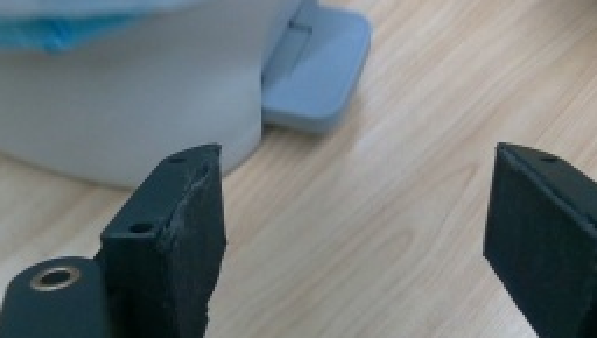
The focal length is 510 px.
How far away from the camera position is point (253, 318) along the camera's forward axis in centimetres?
20.1

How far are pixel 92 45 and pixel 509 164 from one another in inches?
4.92

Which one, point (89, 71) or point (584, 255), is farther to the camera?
point (89, 71)

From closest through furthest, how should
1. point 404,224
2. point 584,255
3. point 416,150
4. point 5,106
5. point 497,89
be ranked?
1. point 584,255
2. point 5,106
3. point 404,224
4. point 416,150
5. point 497,89

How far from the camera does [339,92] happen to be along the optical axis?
0.222 meters

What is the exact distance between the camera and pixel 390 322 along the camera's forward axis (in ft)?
0.653

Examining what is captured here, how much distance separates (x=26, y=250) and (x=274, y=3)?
0.146 metres

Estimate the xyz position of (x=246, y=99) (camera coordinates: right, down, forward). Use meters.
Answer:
(-0.021, -0.028, 0.205)

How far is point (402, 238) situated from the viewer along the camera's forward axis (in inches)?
8.61

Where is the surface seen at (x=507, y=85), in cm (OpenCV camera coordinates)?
(11.1, -4.4, 26.6)

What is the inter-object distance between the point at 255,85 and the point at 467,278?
0.391ft

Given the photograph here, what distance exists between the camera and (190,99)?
0.187 m

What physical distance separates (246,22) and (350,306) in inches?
4.57

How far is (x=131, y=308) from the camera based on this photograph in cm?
7.8

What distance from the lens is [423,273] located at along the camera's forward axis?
0.210m

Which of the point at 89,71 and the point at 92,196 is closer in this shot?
the point at 89,71

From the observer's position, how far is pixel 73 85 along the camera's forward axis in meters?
0.177

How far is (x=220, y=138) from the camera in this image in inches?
8.32

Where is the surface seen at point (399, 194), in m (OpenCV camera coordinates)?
(0.047, 0.012, 0.231)

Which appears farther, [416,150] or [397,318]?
[416,150]

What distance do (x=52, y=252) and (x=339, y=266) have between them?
0.399ft

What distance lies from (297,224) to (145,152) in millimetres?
70

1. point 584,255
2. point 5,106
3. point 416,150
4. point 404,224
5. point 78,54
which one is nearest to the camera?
point 584,255
